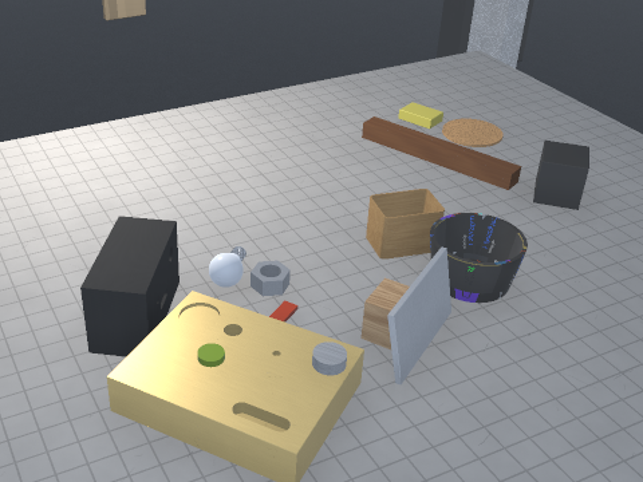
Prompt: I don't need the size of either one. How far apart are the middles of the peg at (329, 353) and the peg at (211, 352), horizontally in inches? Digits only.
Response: 4.3

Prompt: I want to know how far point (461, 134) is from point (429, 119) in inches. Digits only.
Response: 2.1

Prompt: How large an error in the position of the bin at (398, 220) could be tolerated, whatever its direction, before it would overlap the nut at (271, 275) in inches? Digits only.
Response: 4.8

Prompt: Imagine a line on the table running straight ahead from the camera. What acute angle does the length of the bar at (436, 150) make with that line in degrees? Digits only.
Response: 56

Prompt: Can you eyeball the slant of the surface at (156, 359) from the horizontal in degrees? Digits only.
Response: 0

